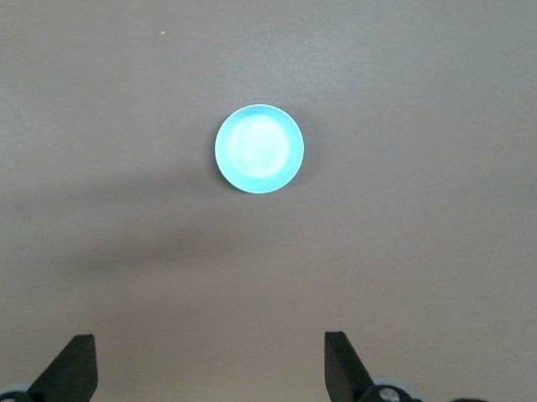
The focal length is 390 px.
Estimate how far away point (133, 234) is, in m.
0.59
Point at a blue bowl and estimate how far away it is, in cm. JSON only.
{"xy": [259, 140], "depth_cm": 55.8}
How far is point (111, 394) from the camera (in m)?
0.66
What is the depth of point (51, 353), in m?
0.63
